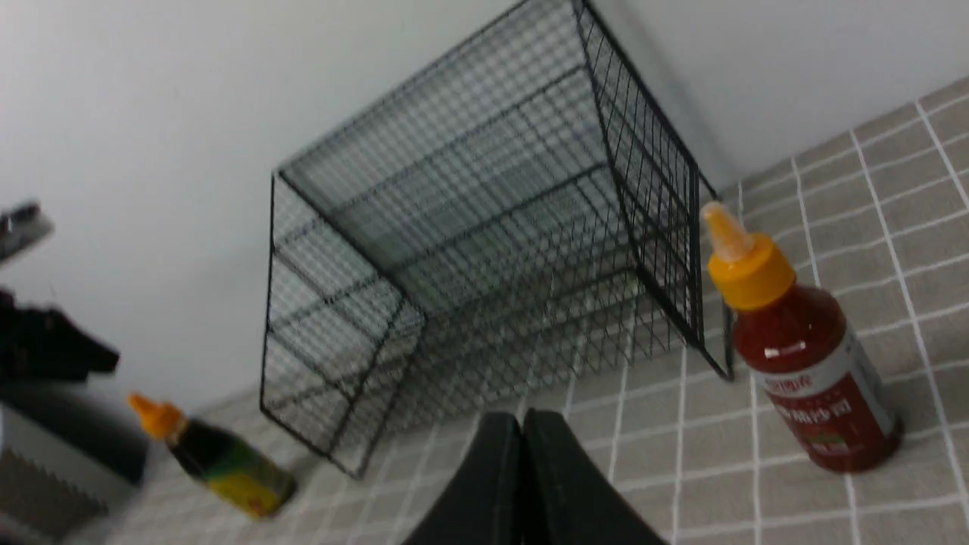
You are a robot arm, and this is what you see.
open gripper how much for the bottle at (799, 347) (metres)? 0.048 m.
